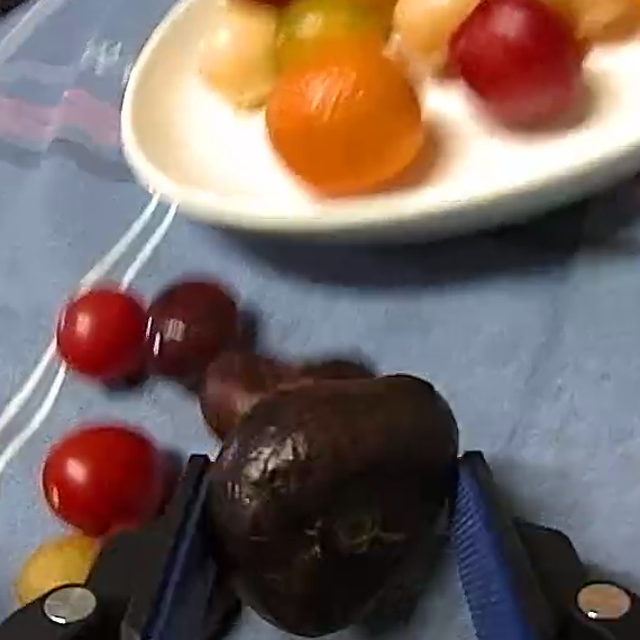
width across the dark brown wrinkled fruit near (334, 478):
2 in
